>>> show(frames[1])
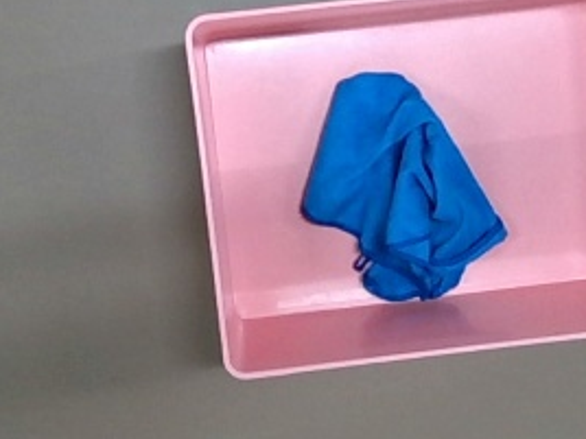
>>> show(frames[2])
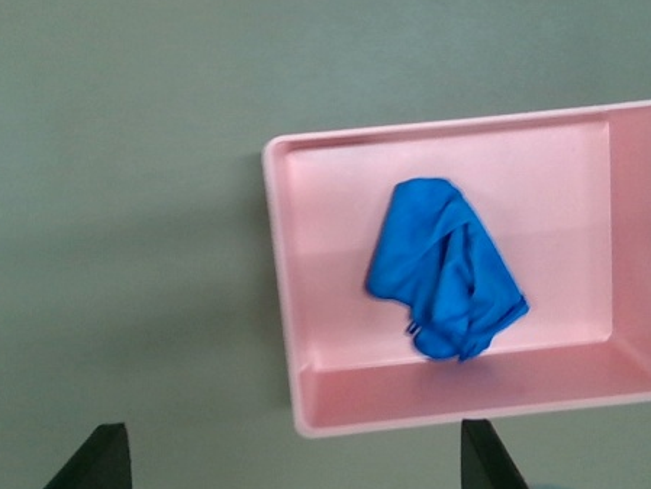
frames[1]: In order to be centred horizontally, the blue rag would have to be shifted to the left.
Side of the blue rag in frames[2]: right.
